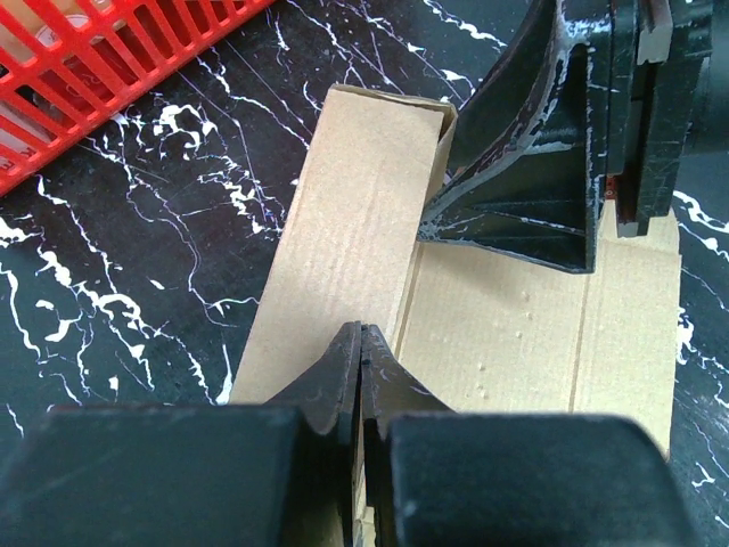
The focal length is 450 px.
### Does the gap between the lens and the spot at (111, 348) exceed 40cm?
No

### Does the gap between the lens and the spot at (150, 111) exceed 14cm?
Yes

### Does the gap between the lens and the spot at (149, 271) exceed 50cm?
No

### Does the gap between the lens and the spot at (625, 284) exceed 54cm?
No

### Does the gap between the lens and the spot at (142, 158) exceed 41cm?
No

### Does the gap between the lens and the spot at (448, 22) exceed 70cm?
No

